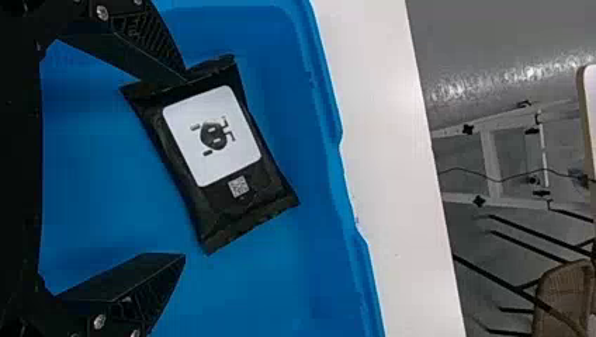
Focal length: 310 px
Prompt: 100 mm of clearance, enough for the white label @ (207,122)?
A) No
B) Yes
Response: B) Yes

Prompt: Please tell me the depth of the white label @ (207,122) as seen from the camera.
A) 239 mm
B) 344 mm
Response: A) 239 mm

